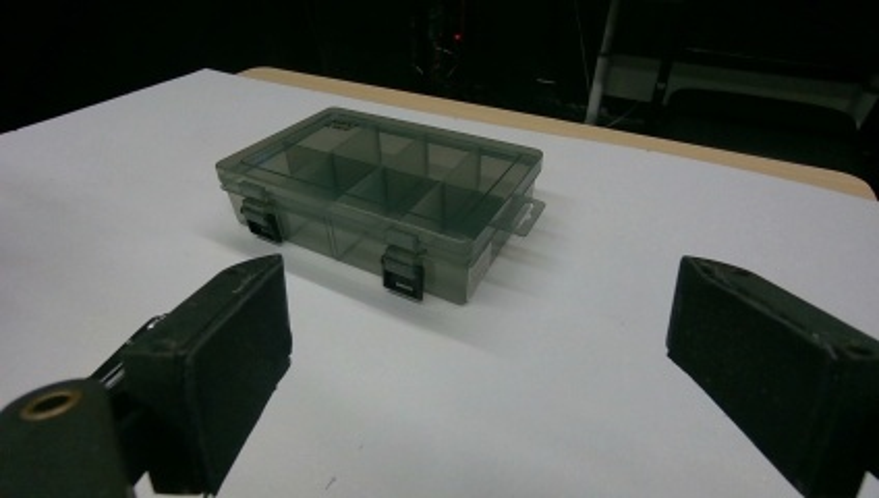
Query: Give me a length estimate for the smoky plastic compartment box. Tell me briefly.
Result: Somewhere around 213 mm.
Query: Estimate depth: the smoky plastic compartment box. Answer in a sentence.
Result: It's roughly 334 mm from the lens.
